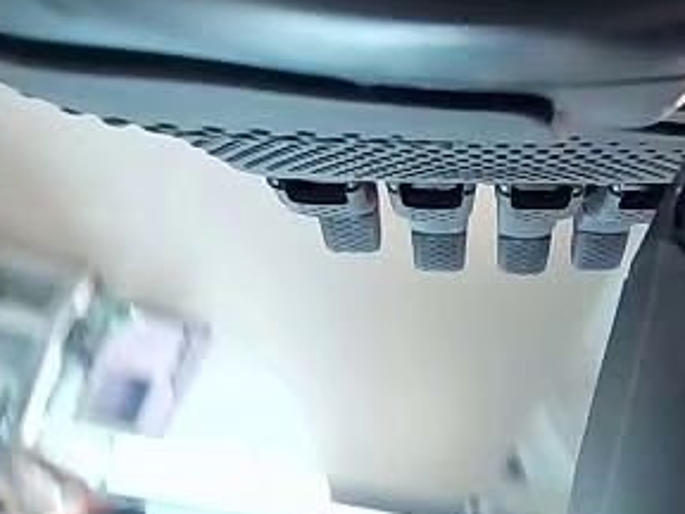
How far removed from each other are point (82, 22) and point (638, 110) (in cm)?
4.4

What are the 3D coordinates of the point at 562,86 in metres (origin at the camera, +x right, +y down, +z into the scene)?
(0.017, -0.013, 0.055)

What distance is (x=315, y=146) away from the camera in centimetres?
8.2

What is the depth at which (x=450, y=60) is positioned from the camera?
53 millimetres

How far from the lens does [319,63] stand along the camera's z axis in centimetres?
5.7

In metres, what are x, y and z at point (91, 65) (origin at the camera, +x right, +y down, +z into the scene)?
(-0.020, -0.015, 0.066)

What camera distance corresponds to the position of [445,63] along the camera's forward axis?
0.174 ft

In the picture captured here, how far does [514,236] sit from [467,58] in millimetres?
82

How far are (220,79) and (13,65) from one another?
0.016m

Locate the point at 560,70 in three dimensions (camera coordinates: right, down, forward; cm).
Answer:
(1.6, -1.4, 5.2)

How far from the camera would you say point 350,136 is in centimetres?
7.5

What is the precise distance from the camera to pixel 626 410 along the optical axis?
0.200 feet

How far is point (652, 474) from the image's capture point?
0.188 feet

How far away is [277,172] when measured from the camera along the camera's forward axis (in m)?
0.095

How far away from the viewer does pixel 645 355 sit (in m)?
0.059
